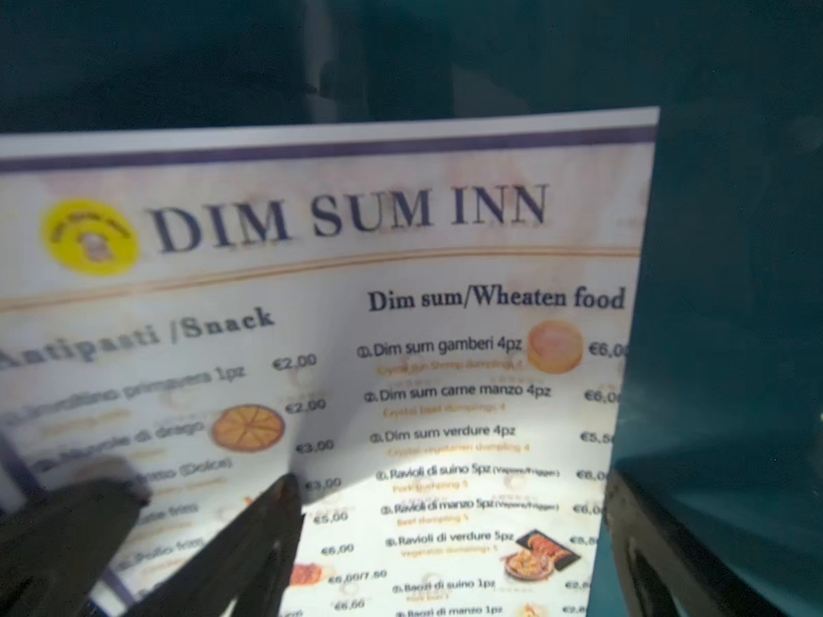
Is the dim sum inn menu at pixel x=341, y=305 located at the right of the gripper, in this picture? No
